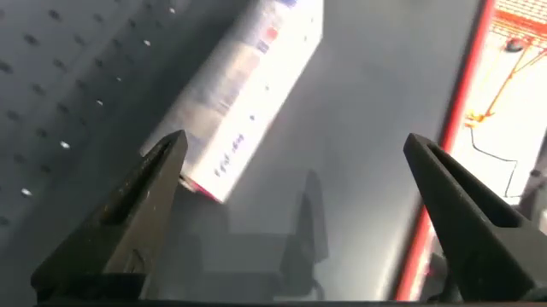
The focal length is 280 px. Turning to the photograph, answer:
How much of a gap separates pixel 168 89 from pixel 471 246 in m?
0.27

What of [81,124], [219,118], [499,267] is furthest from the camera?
[81,124]

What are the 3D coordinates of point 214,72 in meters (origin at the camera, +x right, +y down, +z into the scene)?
(-0.040, -0.059, 0.194)

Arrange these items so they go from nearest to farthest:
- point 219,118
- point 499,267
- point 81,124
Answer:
point 499,267 < point 219,118 < point 81,124

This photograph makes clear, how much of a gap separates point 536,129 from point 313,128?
1422 millimetres

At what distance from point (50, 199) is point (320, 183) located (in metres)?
0.22

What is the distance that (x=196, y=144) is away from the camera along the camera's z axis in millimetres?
171

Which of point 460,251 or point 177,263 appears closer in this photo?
point 460,251

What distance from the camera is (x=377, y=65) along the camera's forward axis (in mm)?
263

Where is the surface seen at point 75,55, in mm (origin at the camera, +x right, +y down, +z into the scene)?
(-158, -82, 221)

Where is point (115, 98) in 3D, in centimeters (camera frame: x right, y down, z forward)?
(-15.4, -5.8, 27.1)

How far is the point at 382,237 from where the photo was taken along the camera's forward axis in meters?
0.20

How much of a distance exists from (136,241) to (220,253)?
0.443 feet

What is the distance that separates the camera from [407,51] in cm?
26.7

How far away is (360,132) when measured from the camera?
0.773ft

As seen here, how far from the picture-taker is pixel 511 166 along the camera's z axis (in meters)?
1.10

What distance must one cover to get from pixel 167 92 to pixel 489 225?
0.27m

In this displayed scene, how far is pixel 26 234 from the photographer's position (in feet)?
0.71

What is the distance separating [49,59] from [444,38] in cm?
34.3

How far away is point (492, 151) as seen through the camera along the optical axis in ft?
3.67

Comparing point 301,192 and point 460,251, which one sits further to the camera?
point 301,192

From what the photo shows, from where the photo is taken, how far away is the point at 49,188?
232 mm

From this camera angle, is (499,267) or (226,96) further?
(226,96)
